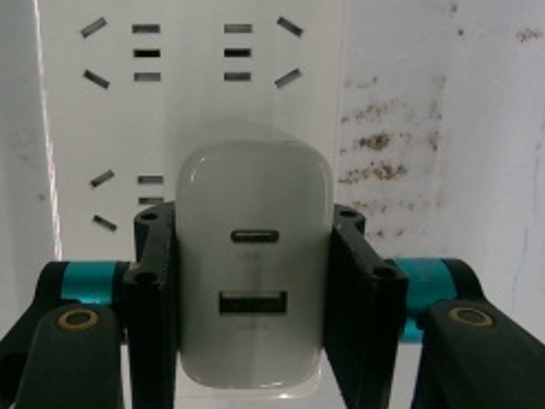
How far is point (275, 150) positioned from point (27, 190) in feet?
0.358

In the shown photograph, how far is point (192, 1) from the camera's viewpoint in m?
0.125

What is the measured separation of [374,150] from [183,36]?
8.1 cm

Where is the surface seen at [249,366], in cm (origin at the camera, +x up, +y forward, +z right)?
(-3.6, 10.5, -0.5)

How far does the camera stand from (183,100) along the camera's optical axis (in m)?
0.132

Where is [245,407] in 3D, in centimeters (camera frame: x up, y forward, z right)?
(-8.3, 19.3, -1.2)

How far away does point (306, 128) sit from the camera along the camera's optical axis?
14.1 centimetres

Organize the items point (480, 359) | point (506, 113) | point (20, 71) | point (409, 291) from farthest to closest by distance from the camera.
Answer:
point (506, 113)
point (20, 71)
point (409, 291)
point (480, 359)

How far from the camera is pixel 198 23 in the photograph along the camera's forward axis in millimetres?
127

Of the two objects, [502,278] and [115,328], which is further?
[502,278]

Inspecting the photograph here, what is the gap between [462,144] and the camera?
0.182 m

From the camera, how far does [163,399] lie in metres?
0.083

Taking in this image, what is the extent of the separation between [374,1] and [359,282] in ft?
0.363

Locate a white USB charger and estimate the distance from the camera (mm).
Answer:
(256,273), 96 mm

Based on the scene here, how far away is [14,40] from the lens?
14.5 cm

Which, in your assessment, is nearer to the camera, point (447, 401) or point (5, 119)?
point (447, 401)

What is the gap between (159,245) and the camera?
9.0cm
